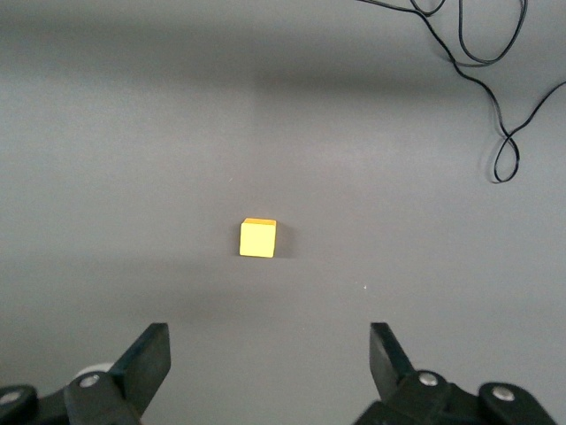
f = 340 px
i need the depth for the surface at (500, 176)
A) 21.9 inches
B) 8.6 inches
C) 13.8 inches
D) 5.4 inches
A)
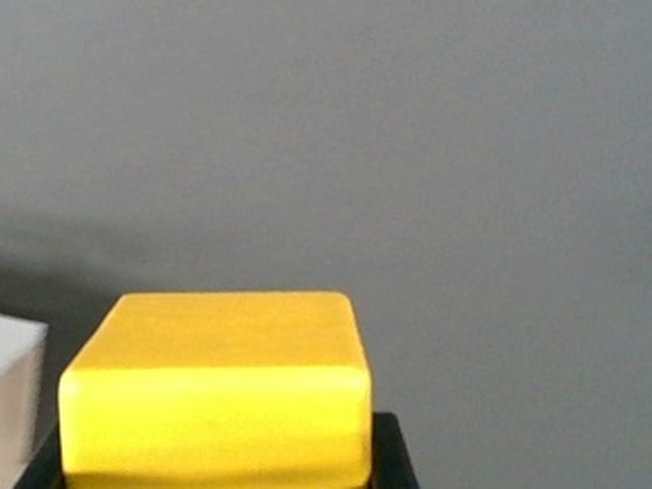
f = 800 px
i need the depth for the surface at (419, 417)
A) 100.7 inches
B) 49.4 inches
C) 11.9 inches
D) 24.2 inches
D)
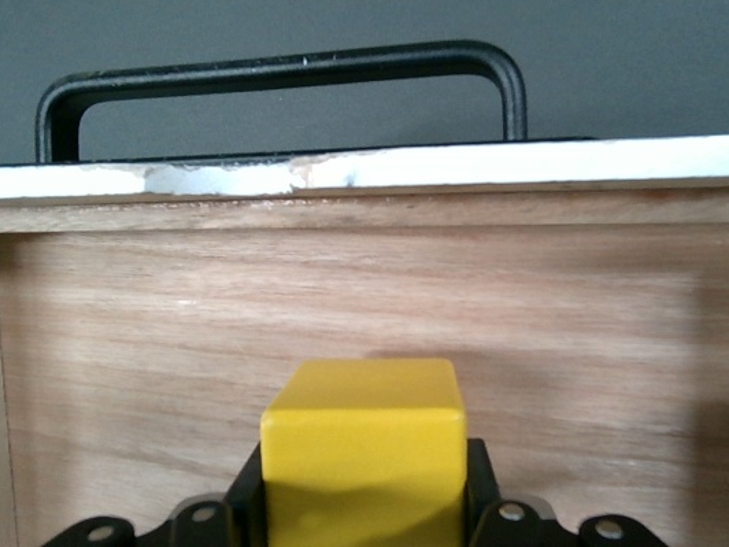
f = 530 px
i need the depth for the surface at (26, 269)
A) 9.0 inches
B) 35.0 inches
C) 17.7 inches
A)
